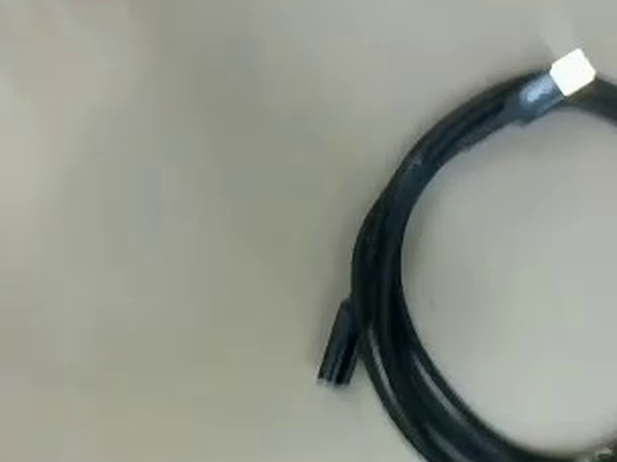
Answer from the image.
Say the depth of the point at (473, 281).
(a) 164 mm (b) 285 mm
b
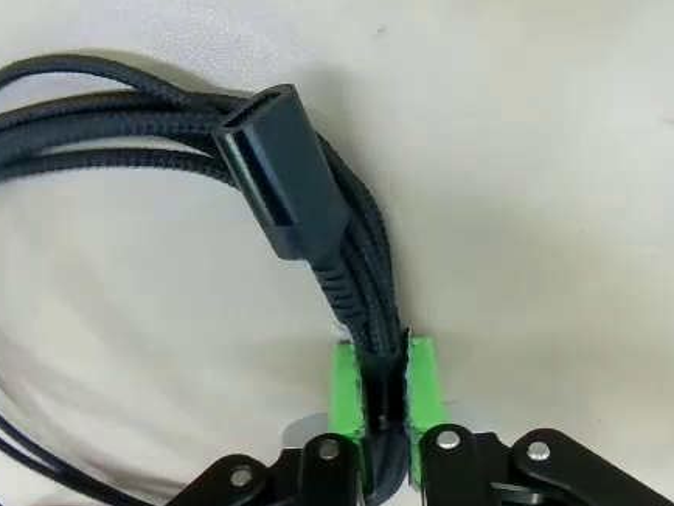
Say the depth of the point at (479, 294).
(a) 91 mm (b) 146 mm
b
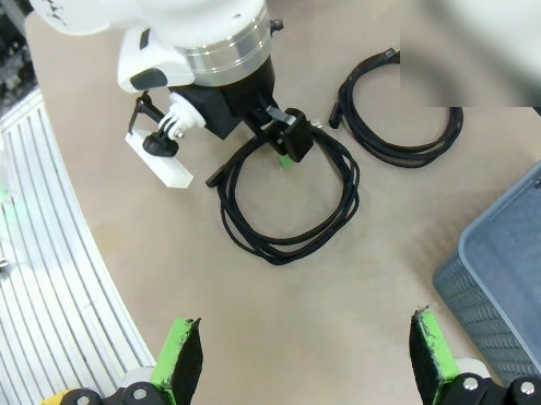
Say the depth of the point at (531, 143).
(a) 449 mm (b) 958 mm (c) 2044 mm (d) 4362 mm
a
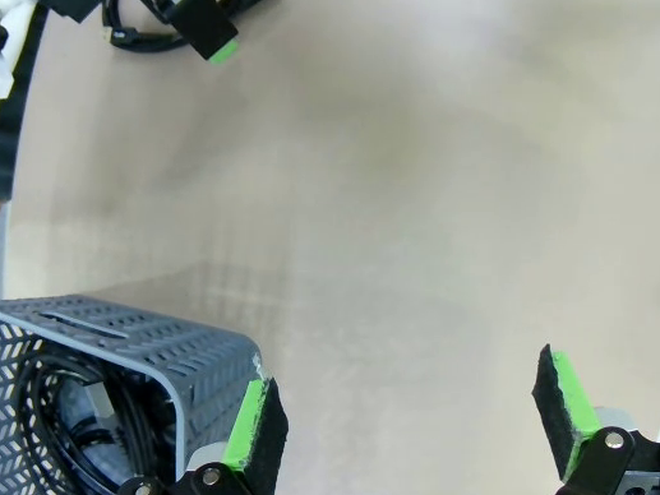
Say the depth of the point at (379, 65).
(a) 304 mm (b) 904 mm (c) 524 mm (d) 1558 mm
a
